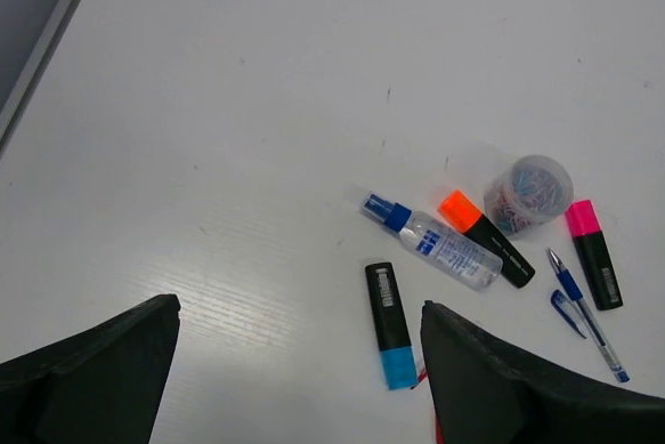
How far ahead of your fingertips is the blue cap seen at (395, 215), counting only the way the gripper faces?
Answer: 18.8 centimeters.
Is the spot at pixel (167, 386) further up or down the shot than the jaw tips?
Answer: Down.
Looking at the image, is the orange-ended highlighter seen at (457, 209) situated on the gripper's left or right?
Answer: Right.
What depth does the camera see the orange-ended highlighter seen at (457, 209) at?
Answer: 40.0 centimeters.
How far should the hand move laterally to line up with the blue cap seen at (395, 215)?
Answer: 7.2 centimeters right.
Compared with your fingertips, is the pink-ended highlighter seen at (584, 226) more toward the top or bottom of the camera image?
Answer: Top.
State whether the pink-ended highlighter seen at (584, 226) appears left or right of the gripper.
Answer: Right.
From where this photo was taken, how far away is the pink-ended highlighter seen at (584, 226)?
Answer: 41.7 centimeters.
